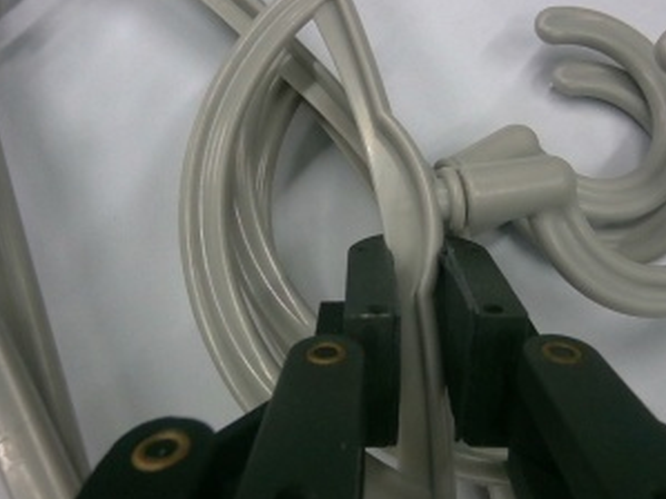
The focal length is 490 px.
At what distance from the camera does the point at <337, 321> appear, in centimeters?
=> 8.7 cm from the camera.
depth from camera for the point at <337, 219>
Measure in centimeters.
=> It's roughly 13.7 cm from the lens.
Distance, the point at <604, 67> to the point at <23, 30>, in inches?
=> Roughly 7.2 in in a straight line.
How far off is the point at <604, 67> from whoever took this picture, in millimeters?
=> Roughly 140 mm from the viewpoint.
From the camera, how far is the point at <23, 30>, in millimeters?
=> The point at <23, 30> sits about 161 mm away.
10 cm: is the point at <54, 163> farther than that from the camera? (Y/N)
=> Y
